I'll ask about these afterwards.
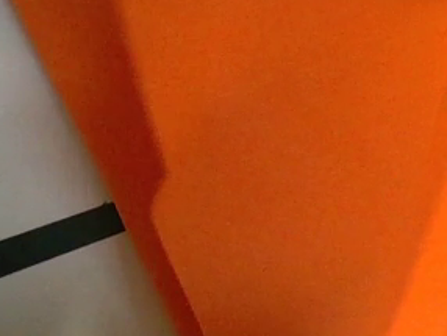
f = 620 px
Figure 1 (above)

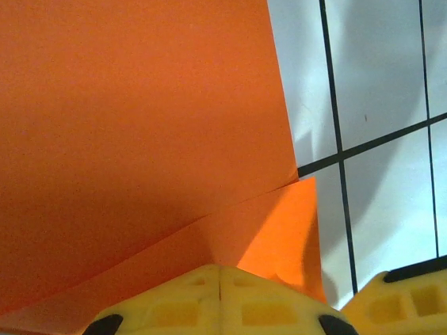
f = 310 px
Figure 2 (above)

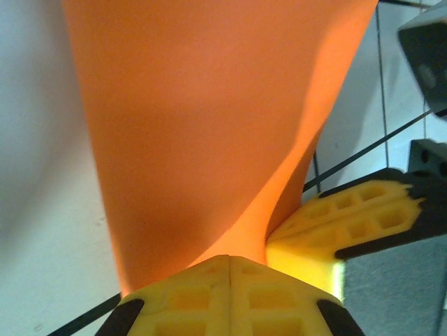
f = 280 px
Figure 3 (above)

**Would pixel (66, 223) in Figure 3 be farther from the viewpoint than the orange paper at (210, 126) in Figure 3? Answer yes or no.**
No.

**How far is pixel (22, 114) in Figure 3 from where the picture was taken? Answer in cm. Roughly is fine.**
The camera depth at pixel (22, 114) in Figure 3 is 7 cm.

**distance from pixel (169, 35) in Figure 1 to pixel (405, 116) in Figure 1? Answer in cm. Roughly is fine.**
Pixel (169, 35) in Figure 1 and pixel (405, 116) in Figure 1 are 4 cm apart.

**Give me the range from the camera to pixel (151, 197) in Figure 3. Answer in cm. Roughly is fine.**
The z-distance from the camera to pixel (151, 197) in Figure 3 is 9 cm.

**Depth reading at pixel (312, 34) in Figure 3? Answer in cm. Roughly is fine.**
Pixel (312, 34) in Figure 3 sits 13 cm from the camera.

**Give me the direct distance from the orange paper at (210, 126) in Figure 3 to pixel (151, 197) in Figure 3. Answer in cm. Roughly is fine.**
distance from the orange paper at (210, 126) in Figure 3 to pixel (151, 197) in Figure 3 is roughly 3 cm

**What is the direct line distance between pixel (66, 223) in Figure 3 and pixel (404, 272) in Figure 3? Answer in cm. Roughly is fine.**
The vector from pixel (66, 223) in Figure 3 to pixel (404, 272) in Figure 3 has a length of 11 cm.

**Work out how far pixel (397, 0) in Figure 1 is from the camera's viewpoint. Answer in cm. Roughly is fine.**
Pixel (397, 0) in Figure 1 is at a depth of 10 cm.

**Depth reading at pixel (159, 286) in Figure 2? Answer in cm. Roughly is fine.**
The estimated depth of pixel (159, 286) in Figure 2 from the camera is 8 cm.

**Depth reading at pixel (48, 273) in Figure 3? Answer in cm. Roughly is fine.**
The distance between the lens and pixel (48, 273) in Figure 3 is 7 cm.

